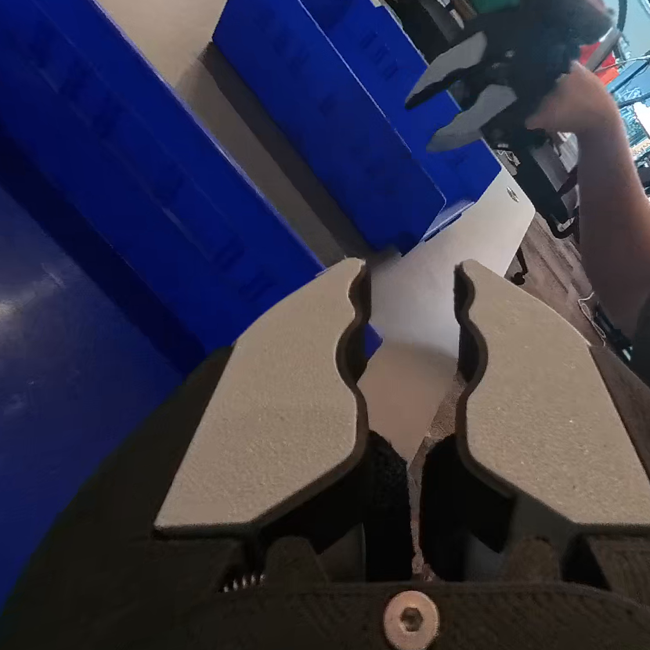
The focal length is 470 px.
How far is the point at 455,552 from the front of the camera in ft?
0.955

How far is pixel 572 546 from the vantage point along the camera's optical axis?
0.059 meters

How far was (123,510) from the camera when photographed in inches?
2.86

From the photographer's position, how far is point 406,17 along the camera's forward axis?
2193 mm

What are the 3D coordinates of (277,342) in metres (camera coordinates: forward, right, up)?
(0.099, -0.008, -0.003)

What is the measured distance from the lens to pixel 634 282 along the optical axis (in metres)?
0.449

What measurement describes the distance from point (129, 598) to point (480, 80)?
1.562 feet

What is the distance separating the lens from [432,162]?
22.98 inches

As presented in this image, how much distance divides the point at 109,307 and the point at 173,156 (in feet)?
0.304

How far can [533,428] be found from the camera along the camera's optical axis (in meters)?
0.072

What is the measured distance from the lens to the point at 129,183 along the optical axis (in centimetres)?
27.7

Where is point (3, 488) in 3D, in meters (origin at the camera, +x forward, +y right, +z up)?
(0.229, -0.129, -0.066)

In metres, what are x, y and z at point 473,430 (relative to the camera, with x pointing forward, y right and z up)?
(0.073, 0.024, -0.017)

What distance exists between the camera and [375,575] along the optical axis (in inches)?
9.06
